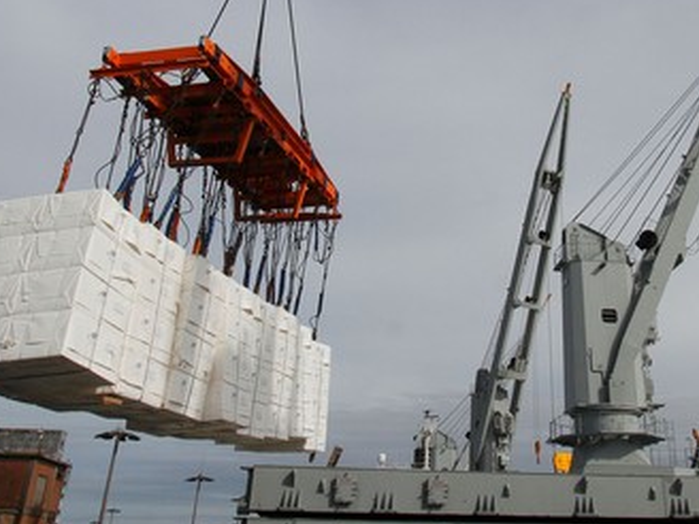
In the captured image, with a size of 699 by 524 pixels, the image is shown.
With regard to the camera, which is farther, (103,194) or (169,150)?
(169,150)

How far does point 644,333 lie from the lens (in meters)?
13.9

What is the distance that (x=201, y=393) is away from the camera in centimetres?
1271

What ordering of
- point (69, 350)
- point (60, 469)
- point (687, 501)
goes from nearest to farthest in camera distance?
point (69, 350) → point (687, 501) → point (60, 469)

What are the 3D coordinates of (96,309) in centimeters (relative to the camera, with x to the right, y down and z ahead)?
(-313, 55, 1008)

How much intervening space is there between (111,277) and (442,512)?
5.79 metres

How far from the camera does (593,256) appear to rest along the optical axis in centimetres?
1460

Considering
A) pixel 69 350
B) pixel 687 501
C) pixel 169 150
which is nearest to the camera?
pixel 69 350

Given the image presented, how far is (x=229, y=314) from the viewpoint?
13.5 meters

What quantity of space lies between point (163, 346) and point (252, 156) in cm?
603

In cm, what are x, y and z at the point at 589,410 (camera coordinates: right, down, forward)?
(447, 274, 1365)

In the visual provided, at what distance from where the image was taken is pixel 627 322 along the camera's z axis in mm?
13997

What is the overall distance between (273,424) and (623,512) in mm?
6593

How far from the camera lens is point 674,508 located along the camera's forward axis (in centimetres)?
1124

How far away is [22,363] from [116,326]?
1165 mm

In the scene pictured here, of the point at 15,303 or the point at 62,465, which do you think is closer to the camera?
the point at 15,303

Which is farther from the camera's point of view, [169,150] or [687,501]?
[169,150]

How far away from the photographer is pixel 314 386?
1672cm

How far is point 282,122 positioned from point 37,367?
24.4 feet

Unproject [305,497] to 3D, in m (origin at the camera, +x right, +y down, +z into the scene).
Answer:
(-0.57, 3.40, 11.55)

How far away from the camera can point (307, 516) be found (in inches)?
455

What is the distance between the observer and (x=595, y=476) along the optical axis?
37.3 ft

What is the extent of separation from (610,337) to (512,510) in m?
4.41
